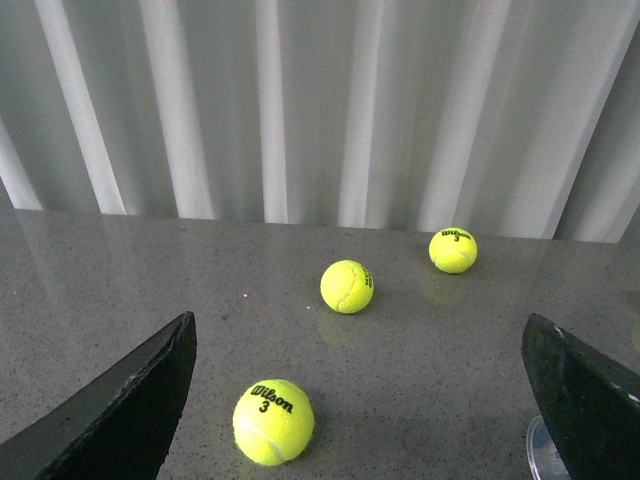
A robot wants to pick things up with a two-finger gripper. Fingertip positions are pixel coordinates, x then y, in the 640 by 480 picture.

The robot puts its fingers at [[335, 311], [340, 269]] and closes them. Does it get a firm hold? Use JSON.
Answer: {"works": true}

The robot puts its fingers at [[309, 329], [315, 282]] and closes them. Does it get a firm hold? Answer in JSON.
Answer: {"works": false, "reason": "slips"}

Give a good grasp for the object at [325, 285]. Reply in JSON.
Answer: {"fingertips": [[318, 279], [374, 299]]}

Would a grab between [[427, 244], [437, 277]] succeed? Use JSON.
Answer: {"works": false, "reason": "slips"}

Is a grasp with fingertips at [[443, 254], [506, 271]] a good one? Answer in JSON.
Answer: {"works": false, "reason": "finger_hits_object"}

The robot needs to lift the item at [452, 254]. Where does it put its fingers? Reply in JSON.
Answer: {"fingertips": [[423, 245], [482, 261]]}

